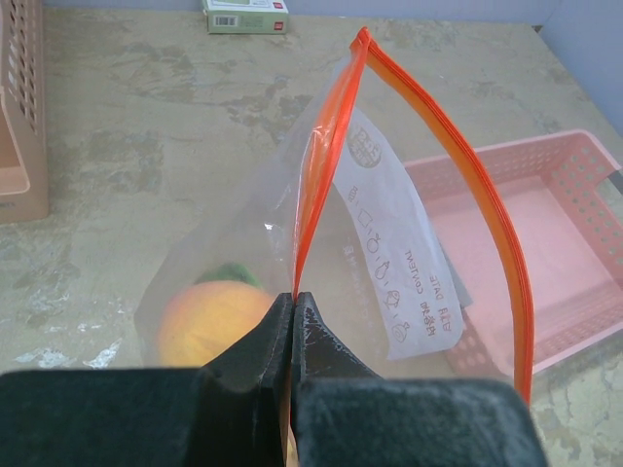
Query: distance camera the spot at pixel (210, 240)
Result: Approx. 15.4 inches
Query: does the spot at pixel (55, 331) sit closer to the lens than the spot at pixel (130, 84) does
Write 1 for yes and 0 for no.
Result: 1
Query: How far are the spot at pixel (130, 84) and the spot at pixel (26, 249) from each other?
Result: Approx. 8.8 inches
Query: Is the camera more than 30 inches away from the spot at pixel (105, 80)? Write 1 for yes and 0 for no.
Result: 0
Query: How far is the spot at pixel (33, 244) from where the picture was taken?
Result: Approx. 13.0 inches
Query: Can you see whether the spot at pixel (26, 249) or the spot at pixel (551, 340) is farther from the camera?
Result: The spot at pixel (551, 340)
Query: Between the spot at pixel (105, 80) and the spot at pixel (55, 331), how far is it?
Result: Approx. 11.5 inches
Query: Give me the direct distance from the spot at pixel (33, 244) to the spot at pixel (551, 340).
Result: Approx. 19.8 inches
